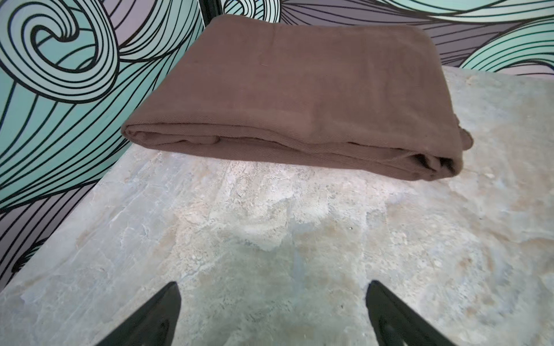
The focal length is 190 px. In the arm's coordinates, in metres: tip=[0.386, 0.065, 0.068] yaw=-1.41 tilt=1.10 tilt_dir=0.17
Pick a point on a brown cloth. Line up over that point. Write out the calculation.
Brown cloth: pixel (337, 97)
Spot straight below the gripper: (273, 304)
Offset right in the image ~ 0.078 m
Offset up in the image ~ 0.187 m
Image right, in the arm's axes = (cos(yaw), sin(yaw)) = (cos(-1.41), sin(-1.41)) = (0.160, -0.987)
Image up, in the arm's axes = (-sin(yaw), cos(yaw)) = (0.987, 0.160)
Move = offset right * image right + offset up * image up = 0.078 * (0.160, -0.987) + 0.187 * (0.987, 0.160) = (0.197, -0.047) m
Goal = tip + move = (0.386, 0.065) + (0.197, -0.047) = (0.583, 0.018) m
Length of the move = sqrt(0.197**2 + (-0.047)**2) = 0.203 m
Lined up before the move (within 0.02 m)? 0.203 >= 0.02, so no
